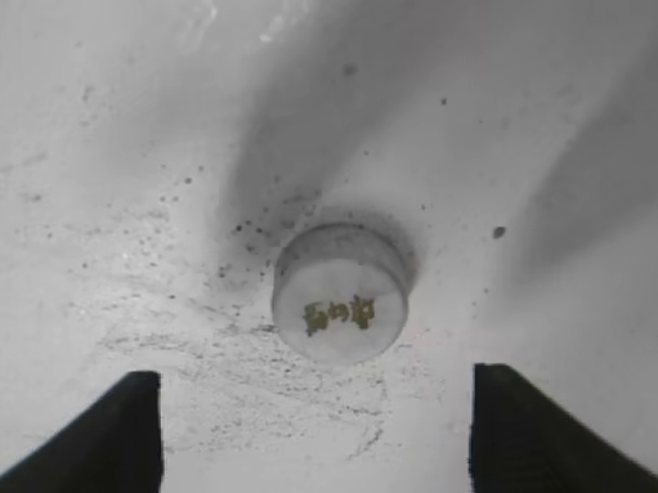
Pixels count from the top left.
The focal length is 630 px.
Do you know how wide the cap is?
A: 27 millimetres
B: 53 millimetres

A

